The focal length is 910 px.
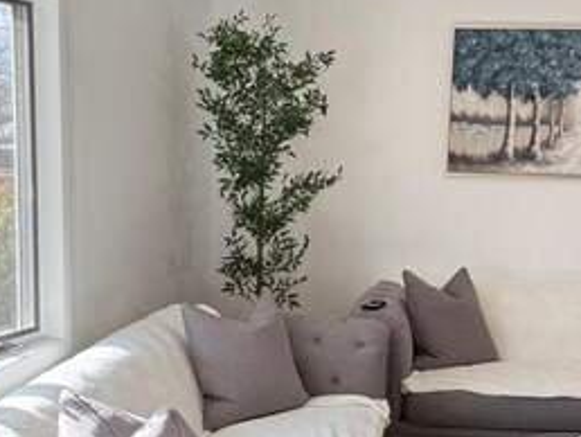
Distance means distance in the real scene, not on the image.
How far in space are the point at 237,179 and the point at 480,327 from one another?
1.38 metres

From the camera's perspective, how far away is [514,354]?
449 centimetres

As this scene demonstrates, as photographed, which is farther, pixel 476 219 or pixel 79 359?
pixel 476 219

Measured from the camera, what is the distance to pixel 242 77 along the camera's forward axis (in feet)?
14.3

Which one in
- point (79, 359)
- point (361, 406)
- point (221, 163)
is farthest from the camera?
point (221, 163)

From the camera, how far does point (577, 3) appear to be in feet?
15.3

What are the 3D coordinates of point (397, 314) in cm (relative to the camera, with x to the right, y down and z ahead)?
(49, 44, 407)

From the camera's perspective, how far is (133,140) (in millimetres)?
3908

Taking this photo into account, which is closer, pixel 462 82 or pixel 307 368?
pixel 307 368

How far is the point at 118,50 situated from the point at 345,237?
1.77m

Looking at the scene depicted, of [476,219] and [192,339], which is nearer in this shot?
[192,339]

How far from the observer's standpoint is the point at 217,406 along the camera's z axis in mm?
3390

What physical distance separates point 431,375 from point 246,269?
3.56 ft

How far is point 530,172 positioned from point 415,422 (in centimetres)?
155

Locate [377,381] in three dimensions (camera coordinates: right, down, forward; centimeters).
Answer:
(36, 67, 368)

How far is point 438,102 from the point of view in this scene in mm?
4814

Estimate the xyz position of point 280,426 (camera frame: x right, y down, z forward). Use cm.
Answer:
(-3, 75, 323)

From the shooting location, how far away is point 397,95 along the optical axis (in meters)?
4.86

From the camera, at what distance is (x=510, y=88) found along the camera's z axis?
4731 millimetres

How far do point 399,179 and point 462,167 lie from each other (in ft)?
1.12

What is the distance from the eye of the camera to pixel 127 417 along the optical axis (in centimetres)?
238

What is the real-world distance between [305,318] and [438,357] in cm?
79

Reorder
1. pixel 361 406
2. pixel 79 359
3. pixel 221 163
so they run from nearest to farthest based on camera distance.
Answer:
pixel 79 359 → pixel 361 406 → pixel 221 163
